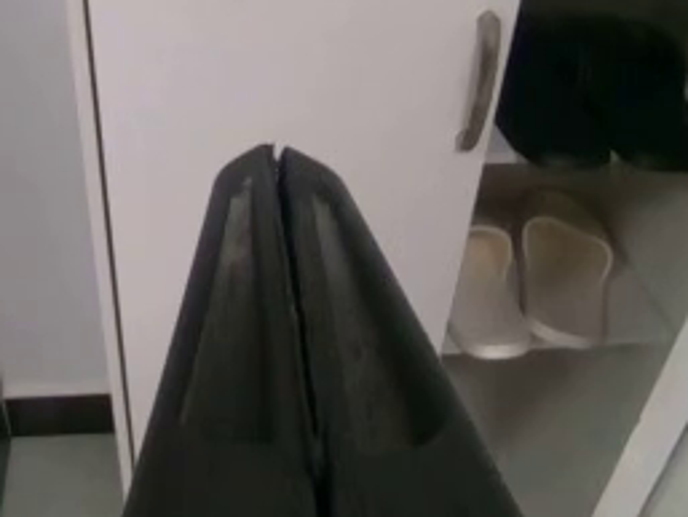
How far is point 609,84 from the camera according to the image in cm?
72.7

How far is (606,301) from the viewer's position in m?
0.869

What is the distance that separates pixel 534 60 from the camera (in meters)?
0.744

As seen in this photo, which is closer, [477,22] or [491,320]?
[477,22]

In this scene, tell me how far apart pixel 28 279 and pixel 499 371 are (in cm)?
52.8

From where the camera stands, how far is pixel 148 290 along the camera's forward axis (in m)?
0.612

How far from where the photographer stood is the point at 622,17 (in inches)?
31.26

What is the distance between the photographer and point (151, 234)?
0.578 metres

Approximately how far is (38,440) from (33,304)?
0.228m

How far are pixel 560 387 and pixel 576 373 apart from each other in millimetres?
22

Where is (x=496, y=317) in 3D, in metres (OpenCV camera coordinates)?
(0.129, 0.051, 0.827)

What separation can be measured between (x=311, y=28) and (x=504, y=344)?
1.303 ft

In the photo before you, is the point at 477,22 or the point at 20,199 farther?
the point at 20,199

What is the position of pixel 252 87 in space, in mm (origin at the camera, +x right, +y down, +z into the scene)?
(-55, -100, 519)

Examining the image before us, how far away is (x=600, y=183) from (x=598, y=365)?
0.189m

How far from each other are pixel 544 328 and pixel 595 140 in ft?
0.669

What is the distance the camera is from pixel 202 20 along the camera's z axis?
19.02 inches

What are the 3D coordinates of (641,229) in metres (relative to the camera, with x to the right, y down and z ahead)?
(0.268, -0.029, 0.883)

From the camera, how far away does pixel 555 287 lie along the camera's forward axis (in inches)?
33.97

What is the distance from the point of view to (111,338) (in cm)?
63.6

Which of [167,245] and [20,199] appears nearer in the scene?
[167,245]
